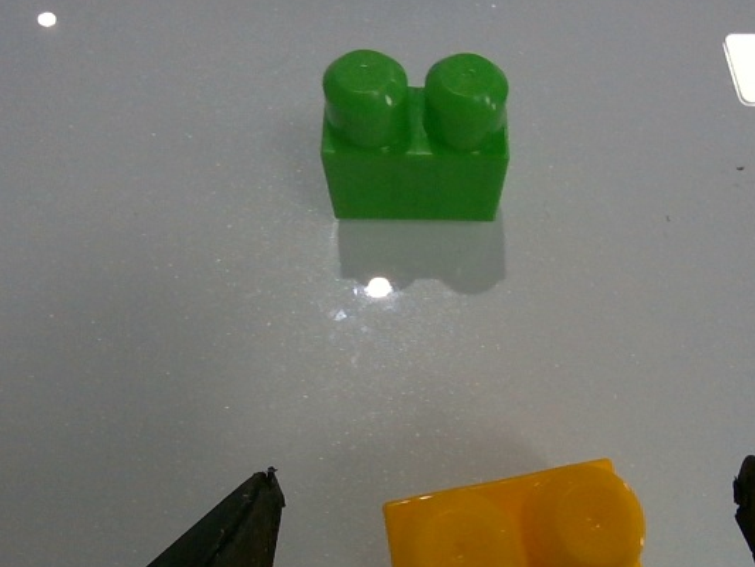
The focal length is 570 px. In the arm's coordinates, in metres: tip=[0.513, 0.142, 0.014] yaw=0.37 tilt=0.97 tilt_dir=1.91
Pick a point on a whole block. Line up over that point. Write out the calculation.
Whole block: pixel (516, 542)
Spot straight below the gripper: (469, 497)
Offset right in the image ≈ 0.011 m
Offset up in the image ≈ -0.010 m
Image right, in the arm's axes = (cos(yaw), sin(yaw)) = (cos(0.37), sin(0.37)) = (0.932, 0.362)
Image up, in the arm's axes = (-sin(yaw), cos(yaw)) = (-0.362, 0.932)
Move = offset right · image right + offset up · image up = 0.011 · (0.932, 0.362) + (-0.010) · (-0.362, 0.932) = (0.014, -0.005) m
Goal = tip + move = (0.513, 0.142) + (0.014, -0.005) = (0.527, 0.137) m
Distance to move = √(0.014² + (-0.005)²) = 0.015 m
Lined up already (within 0.02 m)? 0.015 < 0.02, so yes
